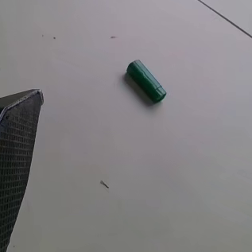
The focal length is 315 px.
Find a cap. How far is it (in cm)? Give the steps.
Position in the image: (145, 80)
Edge pixels: (130, 63), (162, 99)
Size in pixels = sqrt((162 - 130)^2 + (99 - 63)^2) = 48 px
Physical size: about 3.4 cm
Depth = focal length * physical size / size in pixels = 315 * 3.4 / 48 = 22.3 cm
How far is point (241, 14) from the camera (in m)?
0.292
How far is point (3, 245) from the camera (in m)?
0.070
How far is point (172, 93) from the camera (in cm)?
21.9
